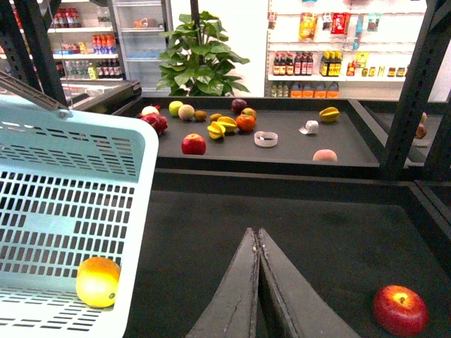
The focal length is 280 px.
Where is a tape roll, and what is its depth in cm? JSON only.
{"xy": [263, 139], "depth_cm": 115.7}
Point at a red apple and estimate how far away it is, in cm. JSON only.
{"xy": [399, 310], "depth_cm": 45.0}
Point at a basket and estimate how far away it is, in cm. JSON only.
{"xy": [77, 169], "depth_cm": 51.7}
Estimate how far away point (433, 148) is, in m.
0.771
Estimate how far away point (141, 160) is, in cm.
46.5
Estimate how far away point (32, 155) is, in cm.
48.2
